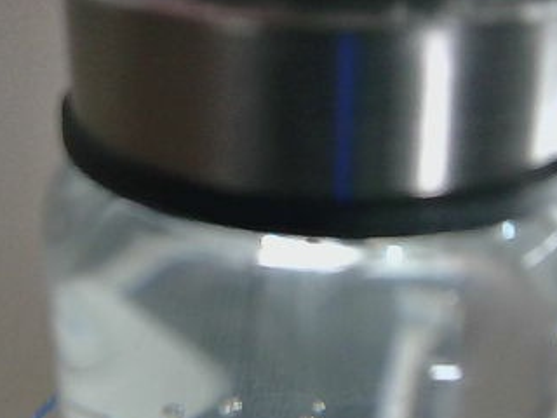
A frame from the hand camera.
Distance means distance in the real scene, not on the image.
### Compute the norm of the vector from the point at (96, 394) to the point at (42, 380).
156 millimetres

### What's the camera's distance to the point at (28, 42)?
Looks like 330 millimetres.

### What's the distance from my viewpoint to the point at (124, 359)?
Approximately 313 millimetres.

### Depth estimate for the point at (80, 216), please.
Around 363 millimetres.

### What's the distance between the point at (80, 216) and the point at (28, 42)?
Looks like 82 millimetres.

